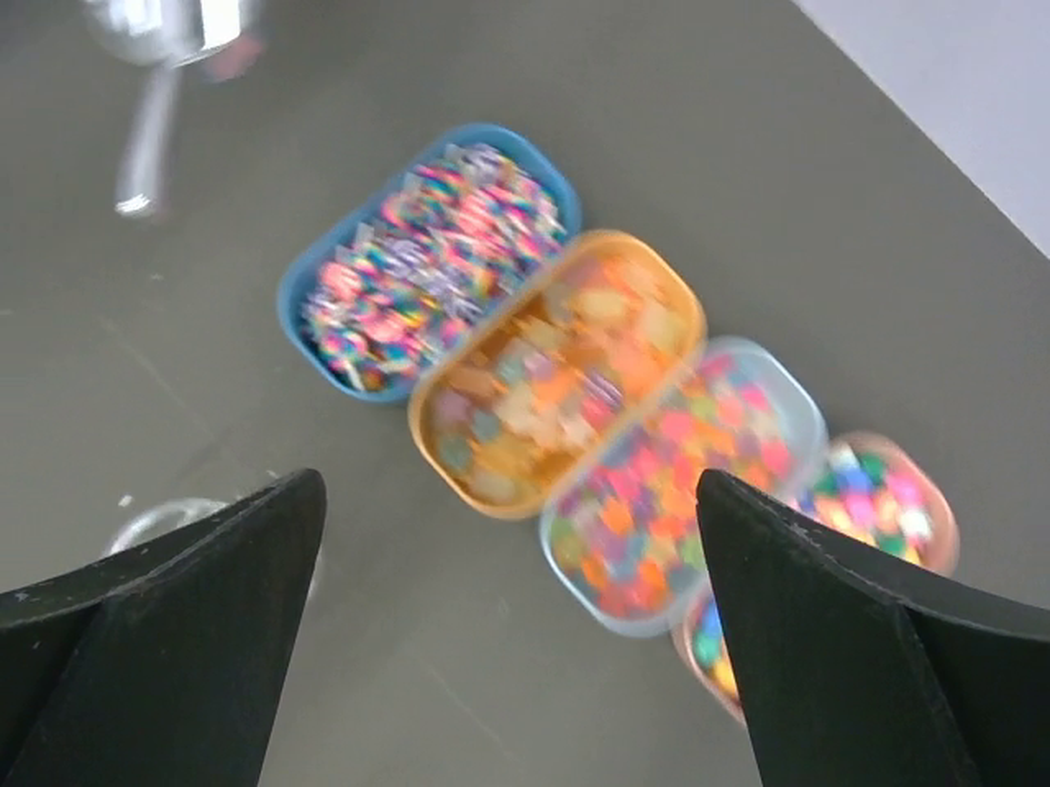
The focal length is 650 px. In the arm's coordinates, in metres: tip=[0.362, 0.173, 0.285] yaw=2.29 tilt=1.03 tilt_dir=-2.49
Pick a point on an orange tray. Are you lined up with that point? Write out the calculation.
Orange tray: pixel (599, 245)
Where the gripper would land, going straight down: (467, 491)
Error right in the image ~ 0.080 m
Error up in the image ~ 0.156 m
Image right, in the arm's axes = (cos(yaw), sin(yaw)) = (cos(2.29), sin(2.29)) = (-0.659, 0.752)
Image up, in the arm's axes = (-sin(yaw), cos(yaw)) = (-0.752, -0.659)
Move = error right * image right + error up * image up = 0.080 * (-0.659, 0.752) + 0.156 * (-0.752, -0.659) = (-0.170, -0.043) m
Goal = tip + move = (0.362, 0.173) + (-0.170, -0.043) = (0.192, 0.130) m
Length of the move = sqrt((-0.170)**2 + (-0.043)**2) = 0.175 m
Lined up (within 0.02 m)? 0.175 >= 0.02, so no
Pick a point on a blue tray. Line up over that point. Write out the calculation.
Blue tray: pixel (301, 277)
Where the gripper would land, going straight down: (467, 491)
Error right in the image ~ -0.103 m
Error up in the image ~ 0.128 m
Image right, in the arm's axes = (cos(yaw), sin(yaw)) = (cos(2.29), sin(2.29)) = (-0.659, 0.752)
Image up, in the arm's axes = (-sin(yaw), cos(yaw)) = (-0.752, -0.659)
Move = error right * image right + error up * image up = -0.103 * (-0.659, 0.752) + 0.128 * (-0.752, -0.659) = (-0.028, -0.162) m
Goal = tip + move = (0.362, 0.173) + (-0.028, -0.162) = (0.334, 0.011) m
Length of the move = sqrt((-0.028)**2 + (-0.162)**2) = 0.164 m
Lined up before the move (within 0.02 m)? 0.164 >= 0.02, so no
